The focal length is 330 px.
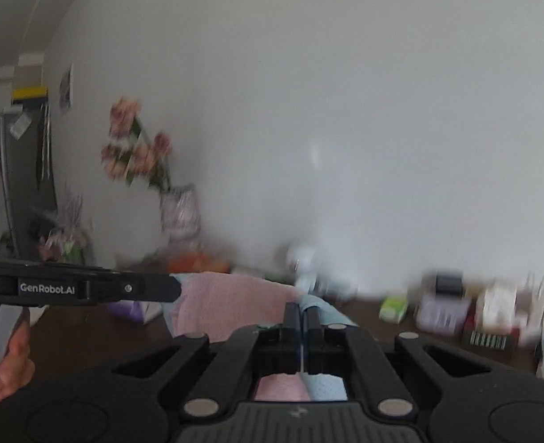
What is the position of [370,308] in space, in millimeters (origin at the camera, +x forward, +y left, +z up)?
(661, -205, -182)

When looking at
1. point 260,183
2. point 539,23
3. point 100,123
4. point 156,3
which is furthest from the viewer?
point 100,123

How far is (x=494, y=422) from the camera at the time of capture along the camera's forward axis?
0.042 metres

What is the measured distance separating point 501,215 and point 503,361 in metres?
0.261

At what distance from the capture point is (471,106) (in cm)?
49.4

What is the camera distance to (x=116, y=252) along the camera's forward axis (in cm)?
172.8

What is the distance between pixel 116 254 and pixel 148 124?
869 mm

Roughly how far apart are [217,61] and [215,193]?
401 mm

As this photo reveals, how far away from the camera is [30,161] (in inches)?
96.67

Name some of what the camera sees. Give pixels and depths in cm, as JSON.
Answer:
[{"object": "white wall", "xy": [390, 89], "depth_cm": 59.4}]

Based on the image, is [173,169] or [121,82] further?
[121,82]

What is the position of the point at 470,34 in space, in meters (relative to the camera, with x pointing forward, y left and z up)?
(0.454, -0.353, 0.350)

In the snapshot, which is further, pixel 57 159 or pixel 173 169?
pixel 57 159

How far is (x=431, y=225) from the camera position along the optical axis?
59.8 cm

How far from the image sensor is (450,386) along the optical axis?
2.22 inches

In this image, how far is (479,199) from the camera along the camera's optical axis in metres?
0.522

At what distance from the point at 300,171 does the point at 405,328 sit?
425mm

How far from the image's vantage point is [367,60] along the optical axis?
608mm
